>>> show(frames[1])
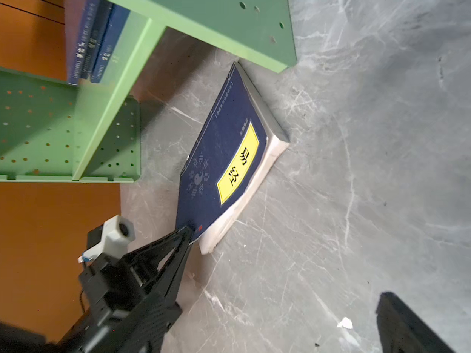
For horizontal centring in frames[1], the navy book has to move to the right.
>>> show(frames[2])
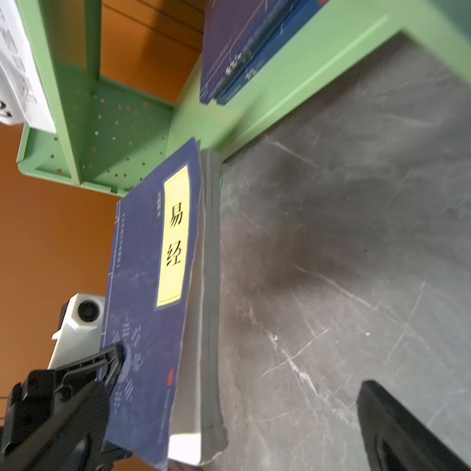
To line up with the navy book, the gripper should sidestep left.
